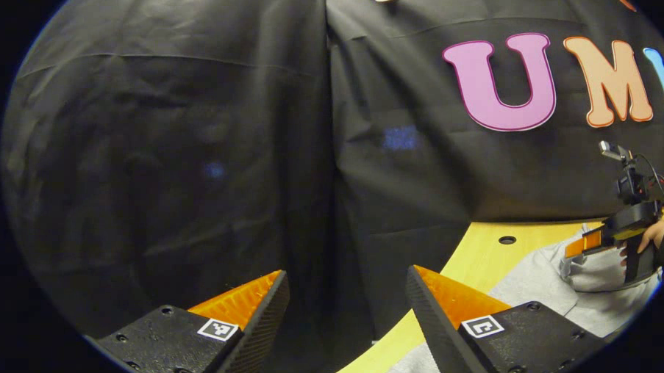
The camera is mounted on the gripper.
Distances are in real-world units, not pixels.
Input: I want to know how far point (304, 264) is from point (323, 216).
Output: I get 16.7 cm.
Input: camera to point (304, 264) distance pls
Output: I'd say 57.5 cm.
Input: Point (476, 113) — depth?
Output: I'd estimate 53.5 cm.
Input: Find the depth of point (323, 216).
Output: About 66.2 cm.
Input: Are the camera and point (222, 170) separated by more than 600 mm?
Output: no
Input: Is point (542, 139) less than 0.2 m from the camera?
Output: no
